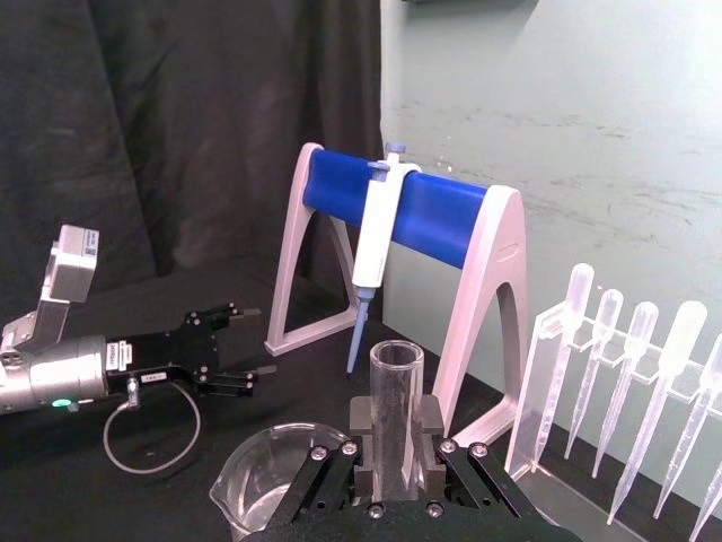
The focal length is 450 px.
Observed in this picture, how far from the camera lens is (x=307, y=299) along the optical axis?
751 mm

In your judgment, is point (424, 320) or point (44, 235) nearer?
point (44, 235)

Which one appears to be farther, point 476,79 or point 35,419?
point 476,79

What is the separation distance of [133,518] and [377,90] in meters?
0.838

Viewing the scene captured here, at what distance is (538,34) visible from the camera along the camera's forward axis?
2.188 ft

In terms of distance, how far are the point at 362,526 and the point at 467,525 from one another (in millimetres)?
23

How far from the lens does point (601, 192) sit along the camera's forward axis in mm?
662

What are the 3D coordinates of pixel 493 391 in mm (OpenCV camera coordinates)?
(165, 148, 549)

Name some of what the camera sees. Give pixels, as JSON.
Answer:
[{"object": "glass", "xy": [394, 394]}]

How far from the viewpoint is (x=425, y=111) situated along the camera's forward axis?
0.873 m

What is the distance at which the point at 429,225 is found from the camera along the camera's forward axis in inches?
15.83

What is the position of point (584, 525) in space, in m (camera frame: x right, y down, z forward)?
(0.193, 0.218, 0.377)

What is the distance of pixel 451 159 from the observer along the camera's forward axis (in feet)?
2.819

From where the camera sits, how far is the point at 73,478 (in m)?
0.425

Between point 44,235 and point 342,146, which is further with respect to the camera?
point 342,146

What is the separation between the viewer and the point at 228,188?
33.68 inches

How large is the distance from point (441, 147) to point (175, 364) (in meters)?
0.655

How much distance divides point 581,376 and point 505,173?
385 millimetres
